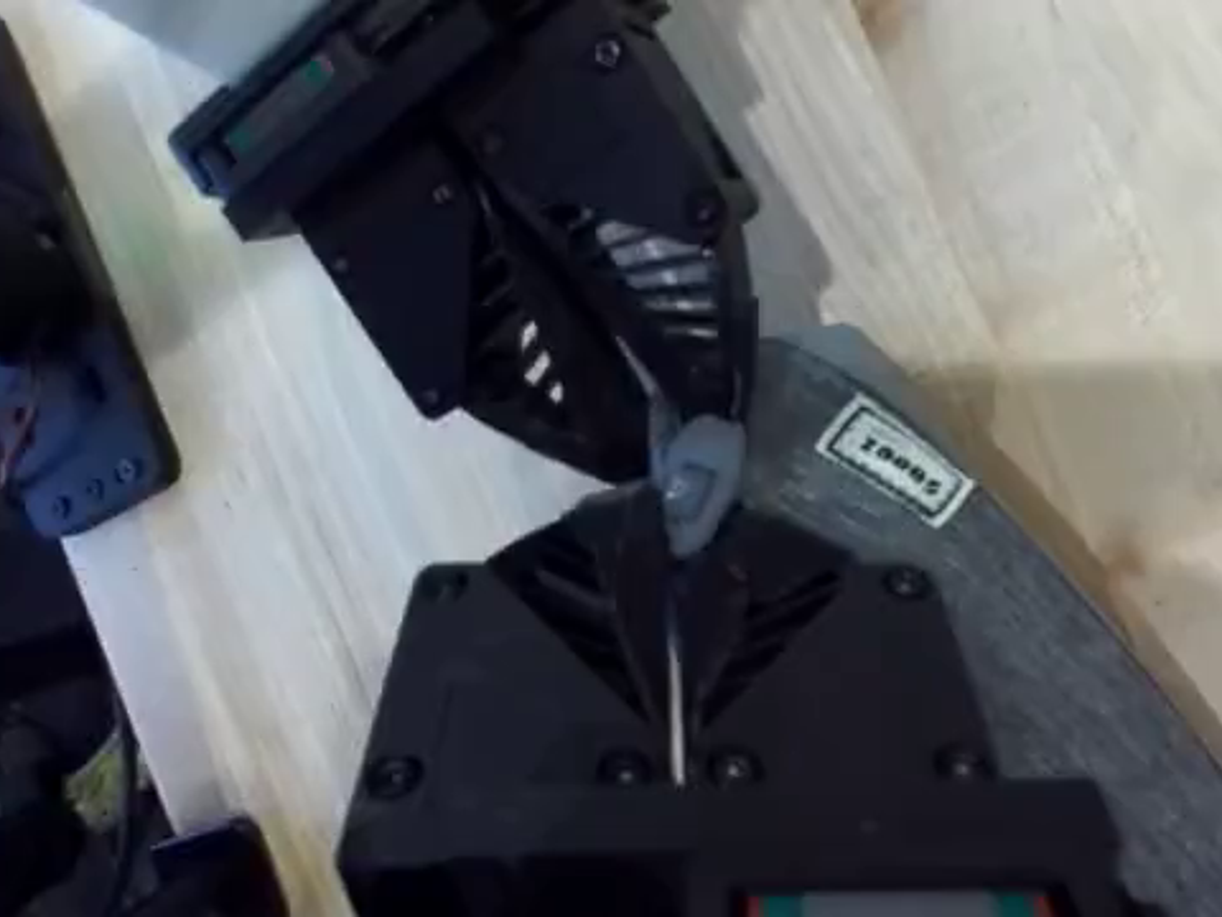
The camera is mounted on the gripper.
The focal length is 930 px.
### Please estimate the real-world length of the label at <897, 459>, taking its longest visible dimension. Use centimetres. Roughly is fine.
4

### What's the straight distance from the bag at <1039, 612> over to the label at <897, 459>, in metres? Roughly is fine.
0.05

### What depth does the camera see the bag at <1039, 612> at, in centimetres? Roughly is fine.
22

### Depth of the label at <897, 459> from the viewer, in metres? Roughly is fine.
0.23

